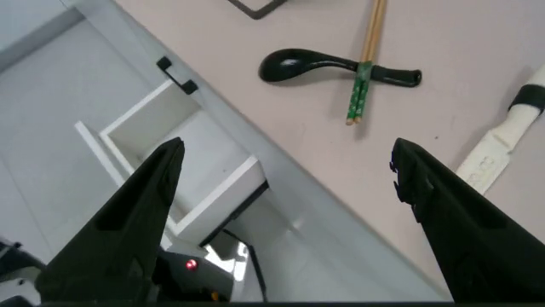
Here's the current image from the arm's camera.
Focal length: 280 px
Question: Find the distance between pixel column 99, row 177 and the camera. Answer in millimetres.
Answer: Approx. 1138 millimetres.

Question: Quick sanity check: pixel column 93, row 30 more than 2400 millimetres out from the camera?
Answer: No.

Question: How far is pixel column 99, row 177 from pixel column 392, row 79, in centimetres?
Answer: Approx. 120.7 centimetres.

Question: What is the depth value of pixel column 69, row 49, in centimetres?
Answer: Approx. 147.0 centimetres.

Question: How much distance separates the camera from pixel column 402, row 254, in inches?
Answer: Approx. 8.9 inches.

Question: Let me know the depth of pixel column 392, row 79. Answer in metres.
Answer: Approx. 0.281 metres.

